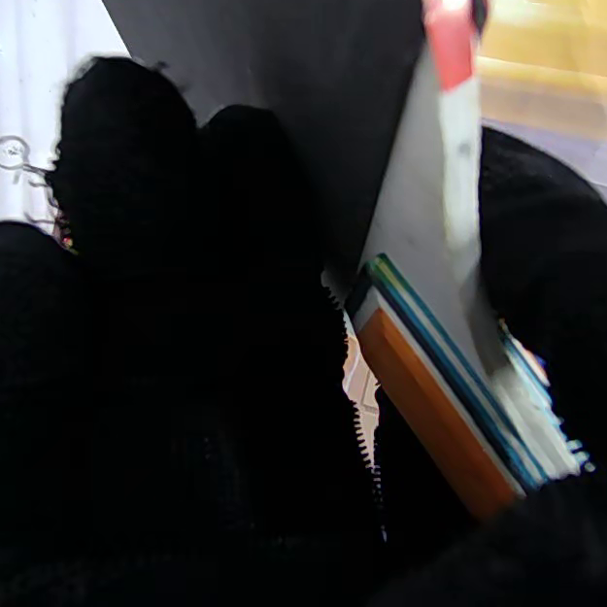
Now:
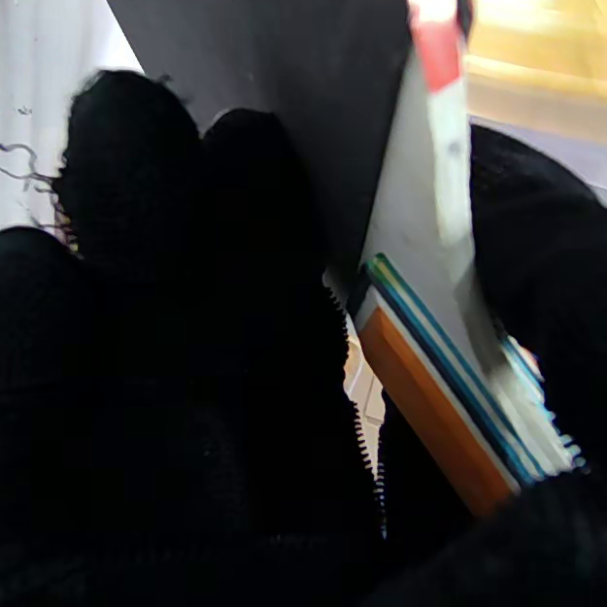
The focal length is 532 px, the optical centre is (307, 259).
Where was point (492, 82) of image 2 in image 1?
[479, 77]
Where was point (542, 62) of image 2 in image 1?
[528, 56]
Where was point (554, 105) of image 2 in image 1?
[540, 99]
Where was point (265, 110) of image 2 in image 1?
on the gripper
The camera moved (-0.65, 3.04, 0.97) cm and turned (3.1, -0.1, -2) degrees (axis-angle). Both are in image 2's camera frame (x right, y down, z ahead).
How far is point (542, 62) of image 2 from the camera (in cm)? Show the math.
Match in image 1: (528, 56)
Lens distortion: small
With the camera's turn undone = (528, 56) rotated by (-3.1, 0.1, 2) degrees = (531, 96)
Shift in y = 96 - 62 = 34 px
Pixels from centre = 96 - 259 = -163 px
Depth = (focal length * move down - pixels from centre * move ahead) / shift = (532 * 3.04 - (-163) * 0.97) / 34 = (1617.28 - (-158.11)) / 34 = 1775.39 / 34 = 52.2 cm
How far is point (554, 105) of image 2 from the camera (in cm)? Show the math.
Match in image 1: (540, 99)
Lens distortion: small
With the camera's turn undone = (540, 99) rotated by (-3.1, 0.1, 2) degrees = (543, 138)
Shift in y = 138 - 105 = 33 px
Pixels from centre = 138 - 259 = -121 px
Depth = (focal length * move down - pixels from centre * move ahead) / shift = (532 * 3.04 - (-121) * 0.97) / 33 = (1617.28 - (-117.37)) / 33 = 1734.65 / 33 = 52.6 cm
